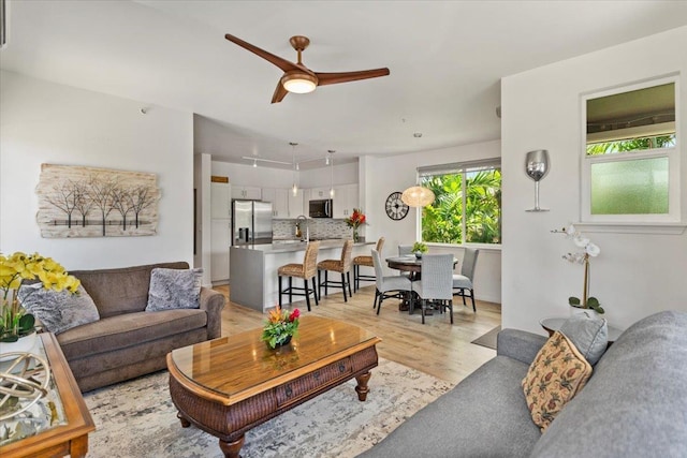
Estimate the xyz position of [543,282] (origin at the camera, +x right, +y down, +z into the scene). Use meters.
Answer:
(1.82, 0.49, 3.11)

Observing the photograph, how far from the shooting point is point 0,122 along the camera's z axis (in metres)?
3.10

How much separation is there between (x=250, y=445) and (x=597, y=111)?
3.63 metres

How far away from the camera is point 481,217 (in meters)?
5.94

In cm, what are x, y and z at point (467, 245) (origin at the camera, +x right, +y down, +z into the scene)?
(220, 29, 607)

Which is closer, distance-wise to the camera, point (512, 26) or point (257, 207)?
point (512, 26)

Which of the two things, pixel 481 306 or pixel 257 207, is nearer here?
pixel 481 306

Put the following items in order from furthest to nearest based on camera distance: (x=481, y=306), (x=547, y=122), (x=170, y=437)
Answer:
(x=481, y=306), (x=547, y=122), (x=170, y=437)

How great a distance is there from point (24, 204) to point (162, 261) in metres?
1.35

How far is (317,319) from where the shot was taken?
2.99 m

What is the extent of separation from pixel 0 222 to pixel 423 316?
4498 millimetres

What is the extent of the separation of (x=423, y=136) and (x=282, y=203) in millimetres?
4365

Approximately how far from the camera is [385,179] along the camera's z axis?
23.8ft

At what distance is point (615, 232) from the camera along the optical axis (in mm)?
2762

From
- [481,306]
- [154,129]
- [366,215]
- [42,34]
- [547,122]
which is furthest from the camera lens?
[366,215]

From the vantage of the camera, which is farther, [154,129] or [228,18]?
[154,129]

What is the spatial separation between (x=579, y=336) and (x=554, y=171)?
6.20 feet

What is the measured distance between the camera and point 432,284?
4.36m

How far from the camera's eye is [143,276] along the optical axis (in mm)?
3479

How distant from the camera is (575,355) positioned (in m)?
1.49

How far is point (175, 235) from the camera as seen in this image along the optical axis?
414 centimetres

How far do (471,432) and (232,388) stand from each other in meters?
1.13

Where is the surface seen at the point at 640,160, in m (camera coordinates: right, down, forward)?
(2.35, -0.55, 2.71)
